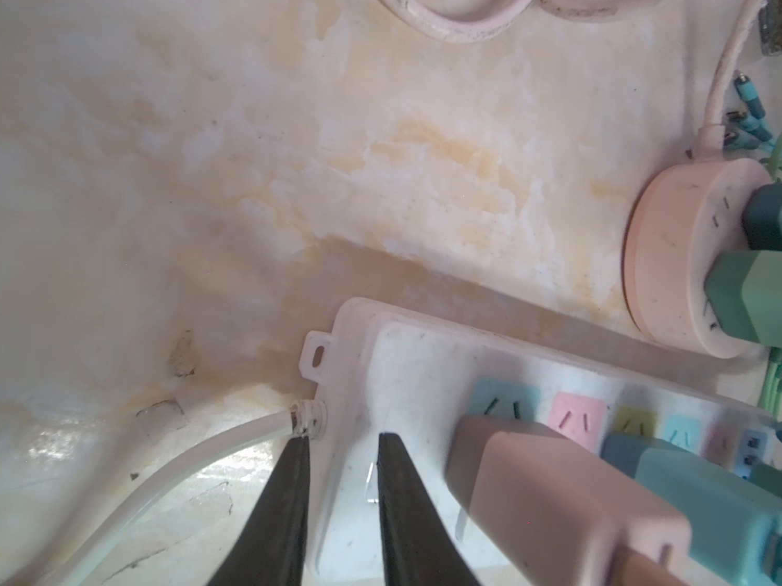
**If I want the fingers aimed exactly at the teal connector at x=736, y=517, how do I shift them without going forward? Answer in inches. Reply in plain English.**
Just 5.1 inches to the right and 1.3 inches down.

**Give me the depth of the teal connector at x=736, y=517. Answer in inches. Reply in plain English.**
Roughly 4.5 inches from the viewpoint.

